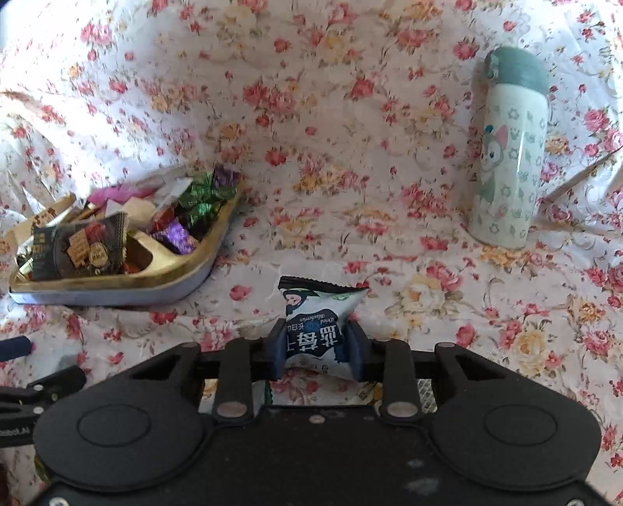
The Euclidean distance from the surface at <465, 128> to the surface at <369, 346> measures 27.0 cm.
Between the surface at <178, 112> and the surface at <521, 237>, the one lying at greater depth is the surface at <178, 112>.
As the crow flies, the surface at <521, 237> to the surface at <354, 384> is 20.2 cm.
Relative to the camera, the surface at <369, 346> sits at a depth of 9.6 cm.
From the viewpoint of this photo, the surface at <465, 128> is 25.9 cm away.
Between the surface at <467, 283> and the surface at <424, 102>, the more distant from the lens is the surface at <424, 102>.
